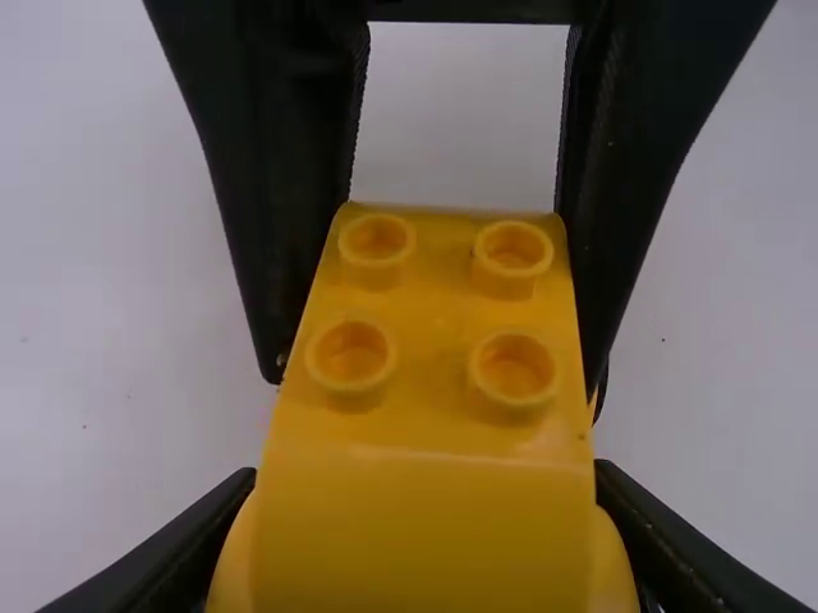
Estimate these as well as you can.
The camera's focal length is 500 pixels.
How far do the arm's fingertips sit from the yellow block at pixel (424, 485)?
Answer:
It measures 4.2 cm.
